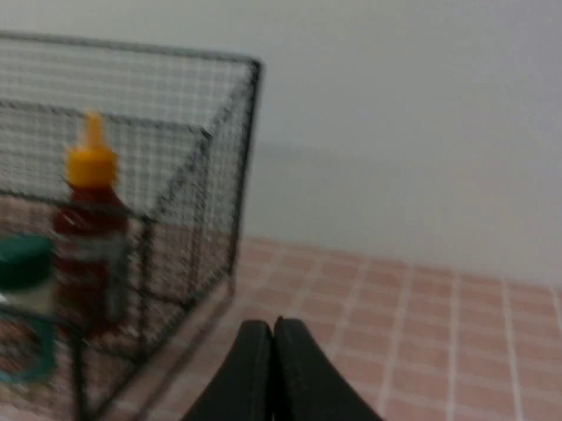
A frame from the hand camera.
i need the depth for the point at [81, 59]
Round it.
The camera is 64 centimetres from the point at [81, 59].
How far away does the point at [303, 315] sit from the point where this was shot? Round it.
Roughly 51 centimetres.
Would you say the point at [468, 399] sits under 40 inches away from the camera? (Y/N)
Y
